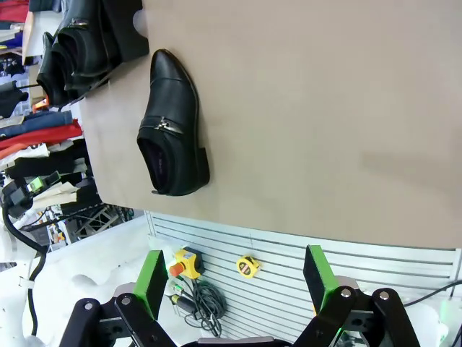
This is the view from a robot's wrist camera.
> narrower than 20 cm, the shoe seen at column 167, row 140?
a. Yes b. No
a.
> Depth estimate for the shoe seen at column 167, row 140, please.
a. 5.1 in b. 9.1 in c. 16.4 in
c.
